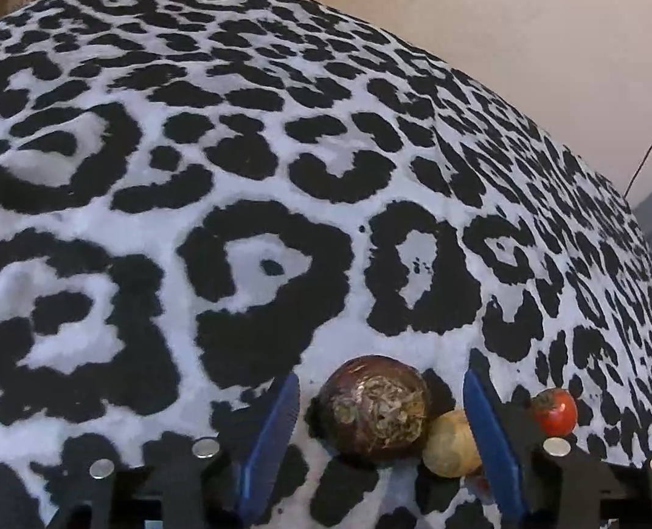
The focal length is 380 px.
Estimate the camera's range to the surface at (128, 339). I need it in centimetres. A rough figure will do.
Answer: 11 cm.
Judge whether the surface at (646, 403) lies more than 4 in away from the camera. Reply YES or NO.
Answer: YES.
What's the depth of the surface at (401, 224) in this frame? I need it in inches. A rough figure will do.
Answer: 7 in.
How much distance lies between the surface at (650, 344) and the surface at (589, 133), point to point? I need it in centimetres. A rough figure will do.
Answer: 100 cm.
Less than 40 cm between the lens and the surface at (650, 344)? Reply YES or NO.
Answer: YES.
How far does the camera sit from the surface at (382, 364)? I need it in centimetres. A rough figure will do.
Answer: 13 cm.
